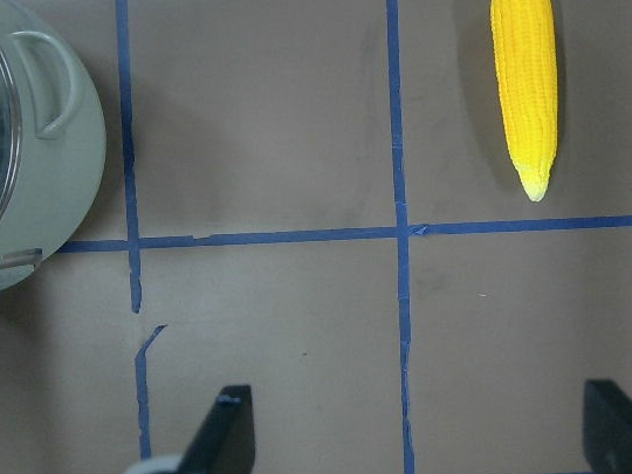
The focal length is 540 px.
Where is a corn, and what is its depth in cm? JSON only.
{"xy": [521, 5], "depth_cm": 44.2}
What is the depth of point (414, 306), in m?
0.497
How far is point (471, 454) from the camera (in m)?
0.504
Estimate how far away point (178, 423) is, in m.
0.500
